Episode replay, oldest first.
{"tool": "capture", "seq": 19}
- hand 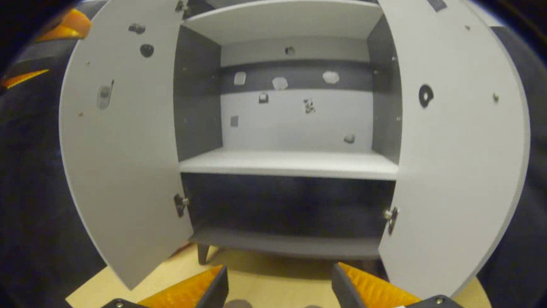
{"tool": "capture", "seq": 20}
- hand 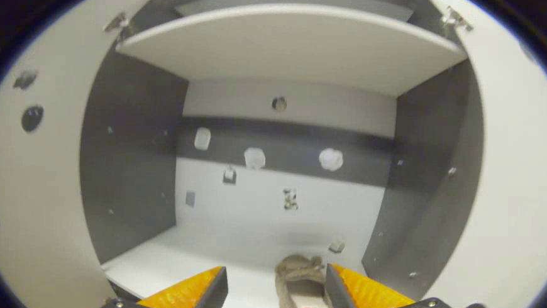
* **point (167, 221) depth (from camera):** 0.43 metres.
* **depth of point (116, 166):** 0.28 metres.
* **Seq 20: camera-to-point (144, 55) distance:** 0.27 metres.
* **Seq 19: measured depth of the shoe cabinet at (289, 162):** 0.42 metres.
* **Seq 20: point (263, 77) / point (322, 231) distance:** 0.41 metres.
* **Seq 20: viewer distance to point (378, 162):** 0.38 metres.
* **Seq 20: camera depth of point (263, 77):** 0.42 metres.
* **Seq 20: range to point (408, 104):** 0.32 metres.
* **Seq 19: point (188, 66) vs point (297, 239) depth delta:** 0.07 metres.
